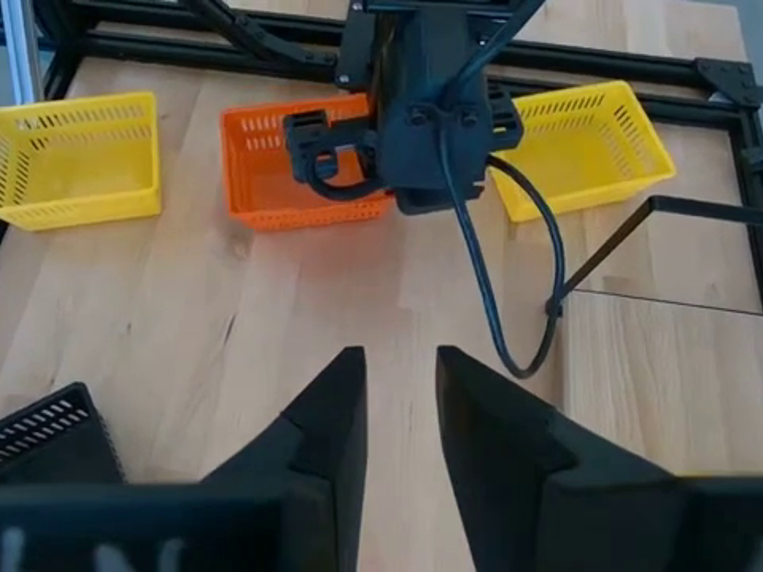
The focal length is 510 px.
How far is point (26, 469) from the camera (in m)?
0.406
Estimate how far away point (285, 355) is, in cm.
45.2
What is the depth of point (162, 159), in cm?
53.3
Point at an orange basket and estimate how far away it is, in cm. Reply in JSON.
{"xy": [280, 193], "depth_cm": 51.4}
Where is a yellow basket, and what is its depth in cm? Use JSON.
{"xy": [67, 169], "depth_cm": 51.8}
